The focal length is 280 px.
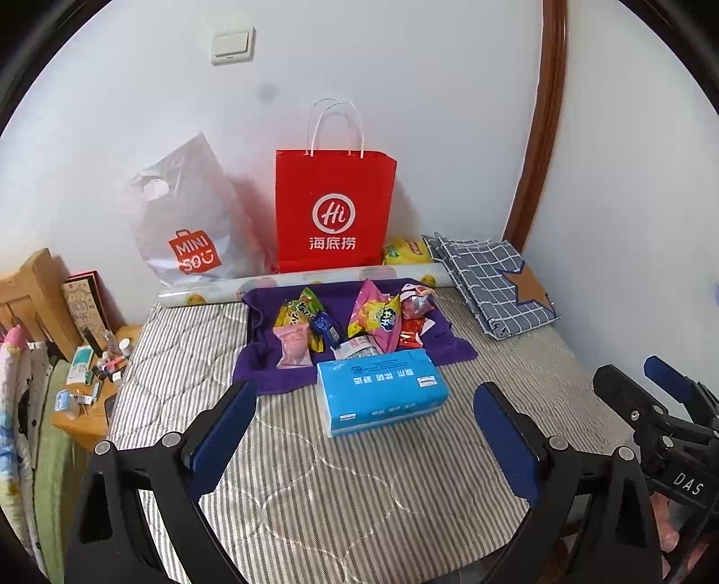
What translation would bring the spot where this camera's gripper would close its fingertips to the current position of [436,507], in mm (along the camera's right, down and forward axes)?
(86, 202, 123)

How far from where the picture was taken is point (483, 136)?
0.58 meters

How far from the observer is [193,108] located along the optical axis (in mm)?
392

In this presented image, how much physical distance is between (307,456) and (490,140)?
31.49 inches

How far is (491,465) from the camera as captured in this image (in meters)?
0.30

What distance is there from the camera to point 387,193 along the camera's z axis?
20.08 inches

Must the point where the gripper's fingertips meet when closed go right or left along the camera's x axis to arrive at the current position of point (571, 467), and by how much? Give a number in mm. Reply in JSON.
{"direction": "right", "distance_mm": 59}

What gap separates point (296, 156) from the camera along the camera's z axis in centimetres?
43.0

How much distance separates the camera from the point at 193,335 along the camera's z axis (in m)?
0.43

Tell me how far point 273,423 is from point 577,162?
2.875 feet

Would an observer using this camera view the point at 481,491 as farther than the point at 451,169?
No

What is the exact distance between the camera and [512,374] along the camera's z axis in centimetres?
43.5

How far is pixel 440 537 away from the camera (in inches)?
8.71

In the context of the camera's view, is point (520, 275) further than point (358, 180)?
Yes

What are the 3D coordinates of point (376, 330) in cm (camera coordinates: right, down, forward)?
(2.0, 3.9, 42.9)

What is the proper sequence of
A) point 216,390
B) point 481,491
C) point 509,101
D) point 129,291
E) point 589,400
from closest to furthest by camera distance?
point 481,491
point 216,390
point 589,400
point 509,101
point 129,291

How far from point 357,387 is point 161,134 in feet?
2.15

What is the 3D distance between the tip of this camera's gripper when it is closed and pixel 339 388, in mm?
202

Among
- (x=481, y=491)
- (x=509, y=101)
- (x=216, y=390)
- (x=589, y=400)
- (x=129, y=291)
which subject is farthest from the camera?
(x=129, y=291)

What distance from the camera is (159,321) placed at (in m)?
0.44

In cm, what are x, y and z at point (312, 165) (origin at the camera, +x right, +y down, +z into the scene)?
(-9.1, -25.3, 44.7)

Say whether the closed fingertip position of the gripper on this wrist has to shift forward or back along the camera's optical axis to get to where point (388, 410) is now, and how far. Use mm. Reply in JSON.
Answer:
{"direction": "forward", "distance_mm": 183}

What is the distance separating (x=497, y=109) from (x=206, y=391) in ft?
2.92

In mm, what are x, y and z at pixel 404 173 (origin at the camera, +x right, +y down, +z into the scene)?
(99, -321, 613)

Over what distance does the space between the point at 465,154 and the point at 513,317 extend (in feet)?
1.41

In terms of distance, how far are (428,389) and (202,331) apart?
0.40m

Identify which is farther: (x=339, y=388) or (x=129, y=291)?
(x=129, y=291)
